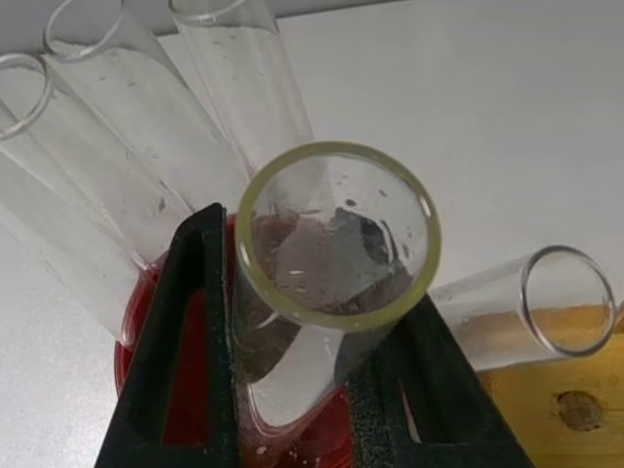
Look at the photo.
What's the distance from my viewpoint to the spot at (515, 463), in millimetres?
80 millimetres or so.

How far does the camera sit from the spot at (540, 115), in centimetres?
About 30.4 centimetres from the camera.

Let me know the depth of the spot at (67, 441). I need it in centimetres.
About 28.2 centimetres.

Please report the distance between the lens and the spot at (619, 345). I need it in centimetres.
Looks like 17.6 centimetres.

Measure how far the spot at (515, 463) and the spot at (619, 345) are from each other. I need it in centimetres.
It comes to 10.8 centimetres.

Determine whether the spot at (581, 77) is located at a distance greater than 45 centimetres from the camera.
No.

